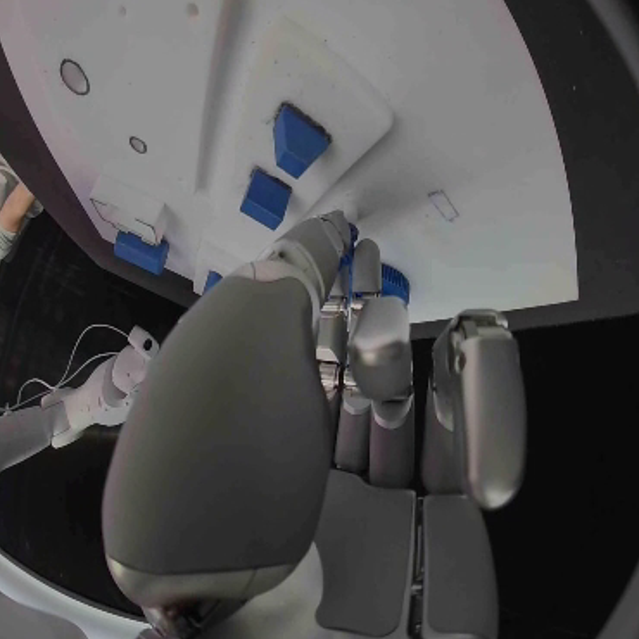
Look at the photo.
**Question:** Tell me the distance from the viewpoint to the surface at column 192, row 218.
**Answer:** 17.4 cm

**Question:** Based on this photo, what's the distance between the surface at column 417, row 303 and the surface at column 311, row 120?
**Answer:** 15.9 cm

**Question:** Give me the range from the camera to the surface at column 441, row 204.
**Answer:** 10.8 cm

